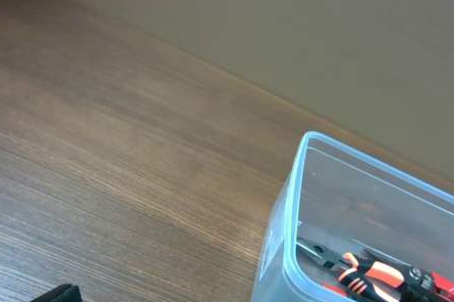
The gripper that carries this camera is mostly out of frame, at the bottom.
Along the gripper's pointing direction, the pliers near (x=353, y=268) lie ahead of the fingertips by 0.19 m.
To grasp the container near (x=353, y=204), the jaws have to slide right.
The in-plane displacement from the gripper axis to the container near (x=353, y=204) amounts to 0.12 m right and 0.11 m down.
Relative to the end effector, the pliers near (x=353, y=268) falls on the right.
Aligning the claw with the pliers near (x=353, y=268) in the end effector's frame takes 0.11 m right and 0.15 m down.
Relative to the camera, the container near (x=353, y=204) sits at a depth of 0.36 m.
